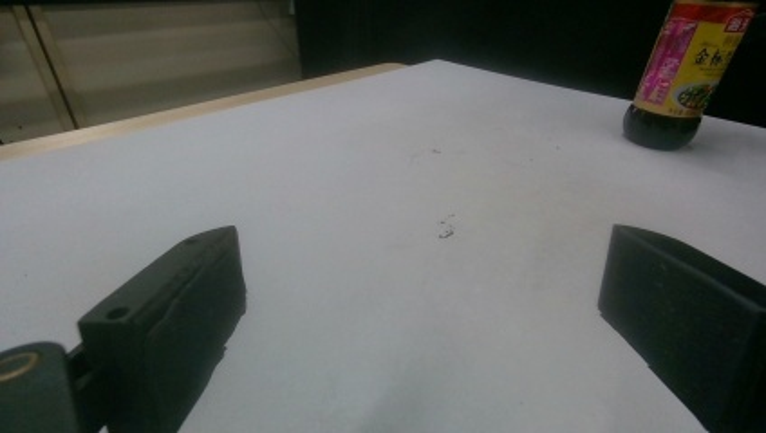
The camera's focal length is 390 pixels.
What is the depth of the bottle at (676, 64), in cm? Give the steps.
Actual size ≈ 6.1 cm
Edges: (652, 53), (716, 84)
Apparent size = sqrt((716 - 652)^2 + (84 - 53)^2) = 71 px
Depth = focal length * actual size / apparent size = 390 * 6.1 / 71 = 33.5 cm
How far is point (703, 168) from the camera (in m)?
0.359
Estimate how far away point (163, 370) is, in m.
0.060
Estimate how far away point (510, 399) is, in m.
0.160
